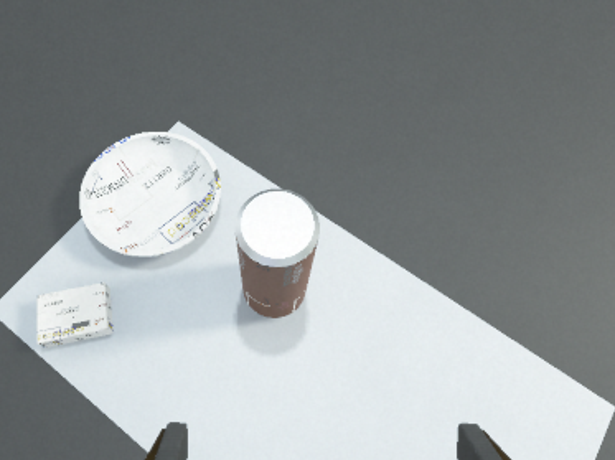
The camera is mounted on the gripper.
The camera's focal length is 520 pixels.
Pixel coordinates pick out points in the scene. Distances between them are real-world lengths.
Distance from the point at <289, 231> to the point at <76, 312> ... 0.202 meters
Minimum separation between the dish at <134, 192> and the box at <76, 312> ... 0.026 meters
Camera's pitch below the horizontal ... 66 degrees
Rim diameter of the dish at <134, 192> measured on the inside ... 0.113 meters
